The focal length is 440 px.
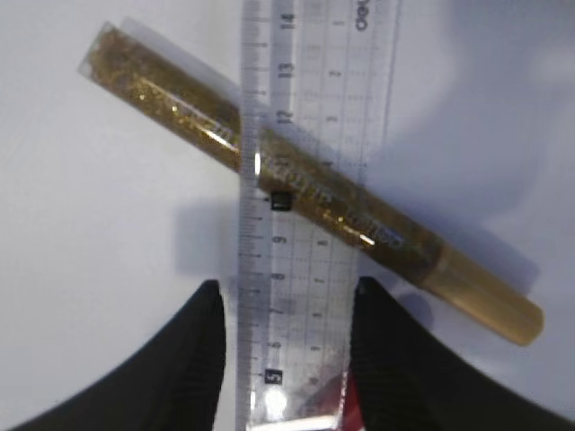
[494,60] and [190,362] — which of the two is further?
[494,60]

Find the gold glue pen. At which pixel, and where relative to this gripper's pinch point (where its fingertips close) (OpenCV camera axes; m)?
(305,192), offset (0.005, -0.027, -0.013)

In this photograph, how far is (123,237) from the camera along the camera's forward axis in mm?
133

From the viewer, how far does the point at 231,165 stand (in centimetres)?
11.1

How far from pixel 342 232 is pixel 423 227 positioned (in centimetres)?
2.2

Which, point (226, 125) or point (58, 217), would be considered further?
point (58, 217)

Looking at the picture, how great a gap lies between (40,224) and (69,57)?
5.1cm

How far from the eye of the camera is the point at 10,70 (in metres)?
0.12

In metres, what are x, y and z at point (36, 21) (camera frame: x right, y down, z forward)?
(-0.067, -0.047, 0.118)

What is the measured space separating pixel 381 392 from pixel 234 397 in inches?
2.78

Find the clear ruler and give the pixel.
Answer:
(305, 270)

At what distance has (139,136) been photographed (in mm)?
123

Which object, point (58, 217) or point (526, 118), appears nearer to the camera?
point (526, 118)

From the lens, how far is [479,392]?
6.8cm

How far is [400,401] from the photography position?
3.02 inches

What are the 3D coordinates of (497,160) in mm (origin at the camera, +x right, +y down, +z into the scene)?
(53, -10, 113)

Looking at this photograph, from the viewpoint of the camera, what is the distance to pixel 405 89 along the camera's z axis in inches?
4.37

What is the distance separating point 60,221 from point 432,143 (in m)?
0.11

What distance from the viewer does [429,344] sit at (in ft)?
0.28
